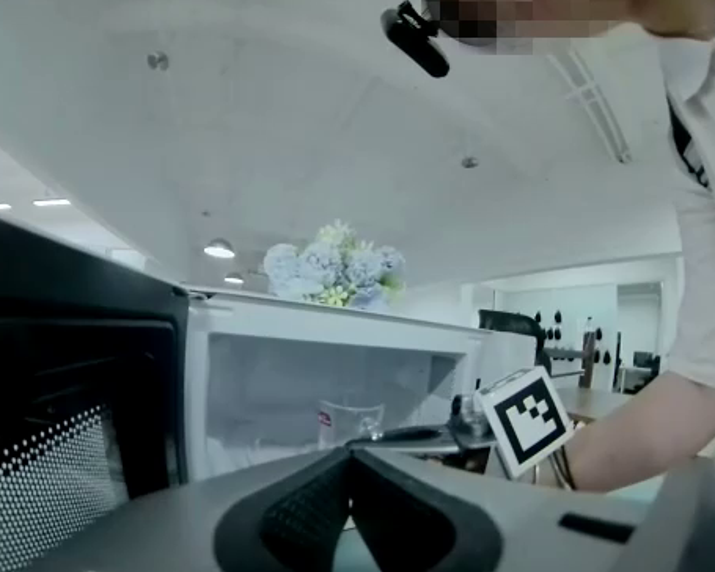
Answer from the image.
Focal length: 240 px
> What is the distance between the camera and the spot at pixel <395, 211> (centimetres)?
about 452cm
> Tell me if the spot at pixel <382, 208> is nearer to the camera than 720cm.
yes
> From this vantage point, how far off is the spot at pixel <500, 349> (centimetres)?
about 28cm
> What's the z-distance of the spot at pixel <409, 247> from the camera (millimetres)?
about 5477mm
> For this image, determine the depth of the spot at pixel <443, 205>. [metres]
about 4.14m
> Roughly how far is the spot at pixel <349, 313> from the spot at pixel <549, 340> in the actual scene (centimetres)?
about 640cm
